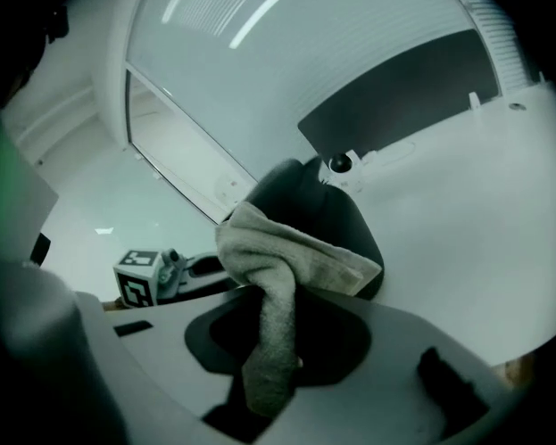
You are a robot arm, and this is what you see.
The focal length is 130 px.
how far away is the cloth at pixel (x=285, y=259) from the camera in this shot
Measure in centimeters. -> Estimated at 9.4 cm.
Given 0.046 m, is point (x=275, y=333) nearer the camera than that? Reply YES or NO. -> NO.
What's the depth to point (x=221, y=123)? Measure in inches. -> About 22.2 in from the camera.
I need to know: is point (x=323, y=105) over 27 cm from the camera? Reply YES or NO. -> YES.
